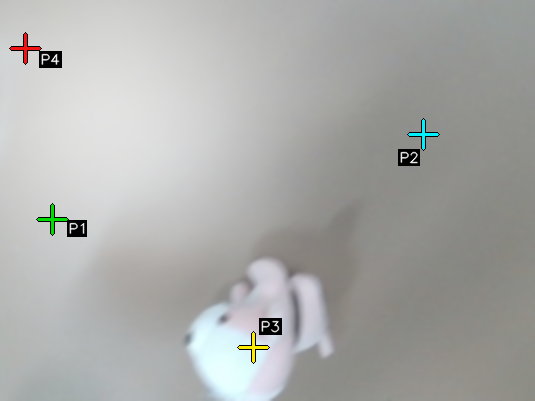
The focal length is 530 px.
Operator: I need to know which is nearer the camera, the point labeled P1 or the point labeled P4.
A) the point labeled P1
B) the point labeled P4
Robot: B
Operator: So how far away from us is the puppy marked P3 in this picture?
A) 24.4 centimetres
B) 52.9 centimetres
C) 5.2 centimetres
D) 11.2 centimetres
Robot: B
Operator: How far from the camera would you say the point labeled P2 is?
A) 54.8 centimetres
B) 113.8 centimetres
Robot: A
